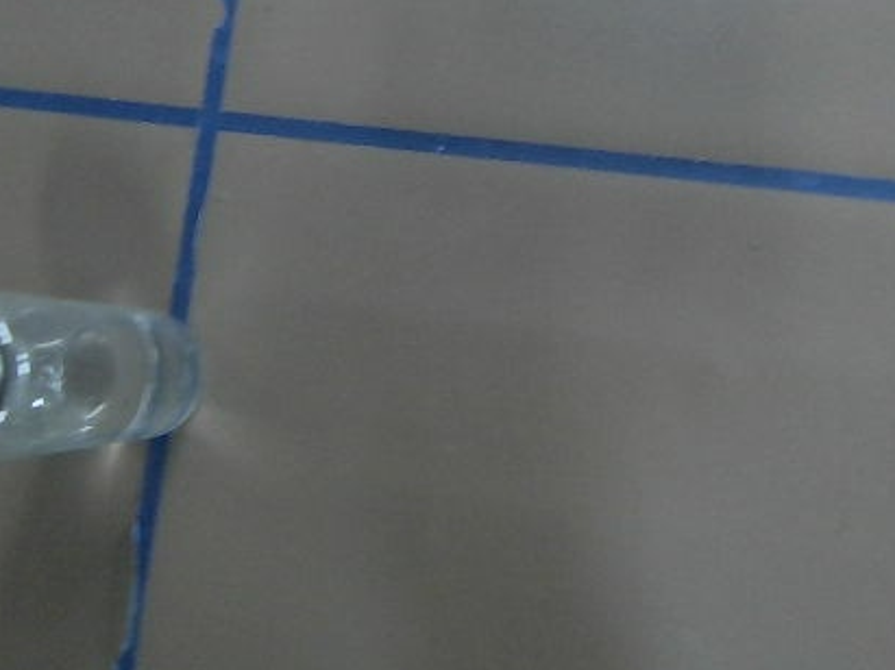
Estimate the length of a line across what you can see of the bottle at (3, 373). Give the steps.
True span ≈ 5.6 cm
Edges: (3, 292), (3, 457)
Apparent span = 457 − 292 = 165 px
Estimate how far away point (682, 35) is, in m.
0.468
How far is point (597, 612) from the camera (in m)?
0.444
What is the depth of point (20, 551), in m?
0.470
